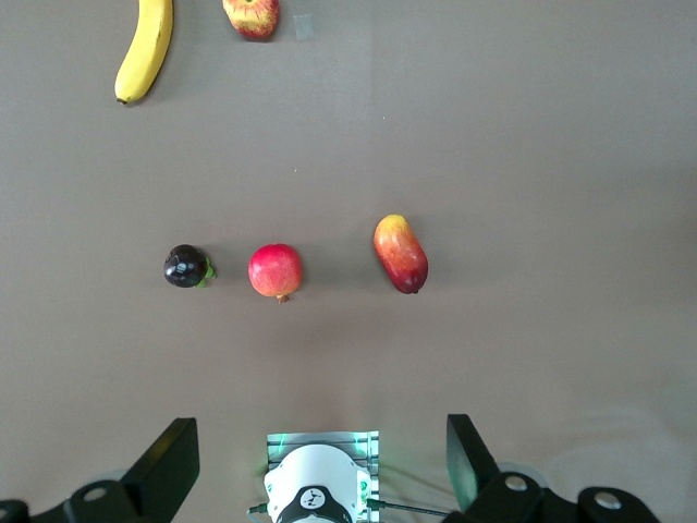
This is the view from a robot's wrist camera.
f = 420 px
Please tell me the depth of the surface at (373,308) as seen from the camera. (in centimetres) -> The estimated depth of the surface at (373,308) from the camera is 67.7 cm.
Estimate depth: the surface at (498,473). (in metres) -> In camera coordinates, the surface at (498,473) has a depth of 0.116 m.
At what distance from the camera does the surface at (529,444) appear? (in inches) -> The camera is separated from the surface at (529,444) by 29.9 in.
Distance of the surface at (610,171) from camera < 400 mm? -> No
